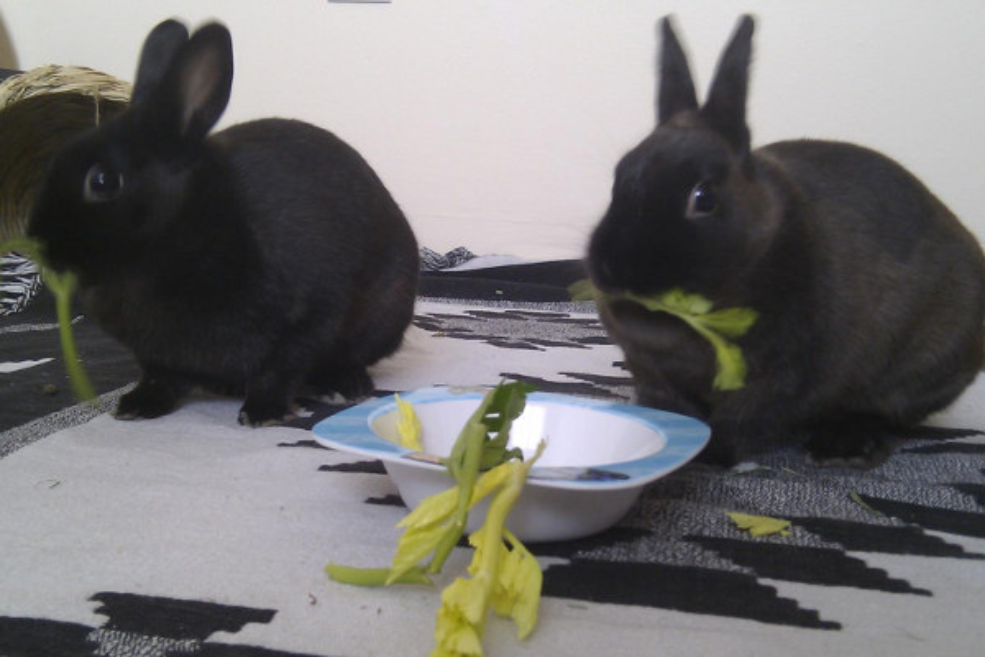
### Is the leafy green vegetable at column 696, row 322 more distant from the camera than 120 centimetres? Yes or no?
no

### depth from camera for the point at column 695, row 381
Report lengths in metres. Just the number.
0.791

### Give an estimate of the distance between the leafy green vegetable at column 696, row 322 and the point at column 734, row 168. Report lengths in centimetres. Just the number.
9.7

